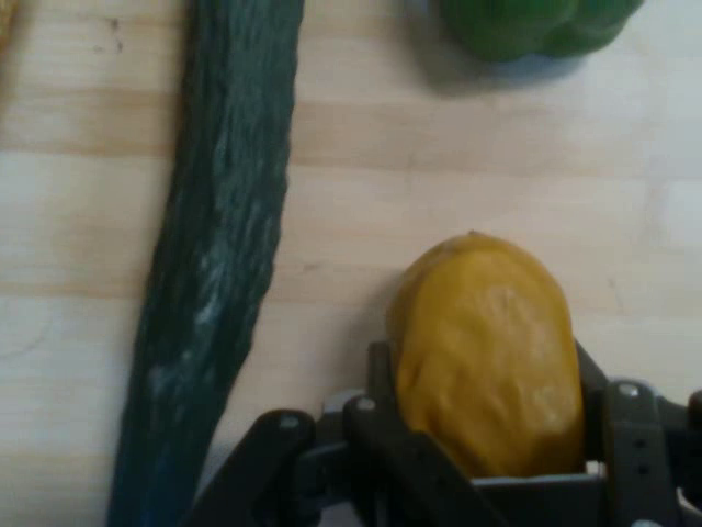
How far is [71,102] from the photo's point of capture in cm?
23.9

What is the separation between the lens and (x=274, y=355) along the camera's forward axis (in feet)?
0.721

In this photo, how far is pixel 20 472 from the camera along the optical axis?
0.211 metres

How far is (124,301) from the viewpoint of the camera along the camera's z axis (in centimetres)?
22.4

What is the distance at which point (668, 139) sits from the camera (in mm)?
246

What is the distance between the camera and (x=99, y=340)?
0.221 meters

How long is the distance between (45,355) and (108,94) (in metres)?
0.094

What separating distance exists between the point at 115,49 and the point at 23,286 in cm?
9.1

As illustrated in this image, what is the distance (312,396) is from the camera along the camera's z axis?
217 mm

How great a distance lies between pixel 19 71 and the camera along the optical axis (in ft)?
0.788

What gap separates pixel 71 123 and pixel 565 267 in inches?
7.13

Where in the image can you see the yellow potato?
(488,351)

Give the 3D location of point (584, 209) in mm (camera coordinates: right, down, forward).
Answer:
(83, -19, 238)

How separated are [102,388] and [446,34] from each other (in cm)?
17.6

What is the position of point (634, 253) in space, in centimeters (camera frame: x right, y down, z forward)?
(10.0, -0.3, 23.6)
